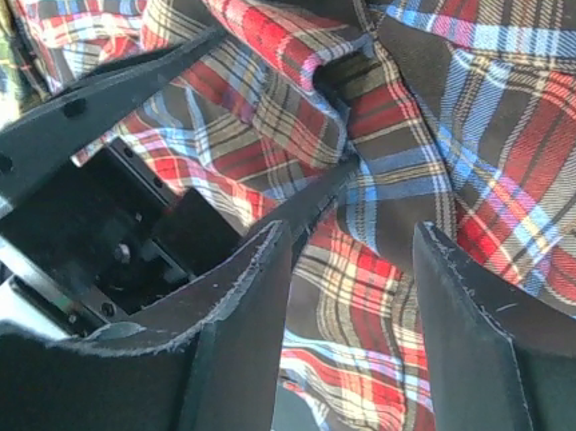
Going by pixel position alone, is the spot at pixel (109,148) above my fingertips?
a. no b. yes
b
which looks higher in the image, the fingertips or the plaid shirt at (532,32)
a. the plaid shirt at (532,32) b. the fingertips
a
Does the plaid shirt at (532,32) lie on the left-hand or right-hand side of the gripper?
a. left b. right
b
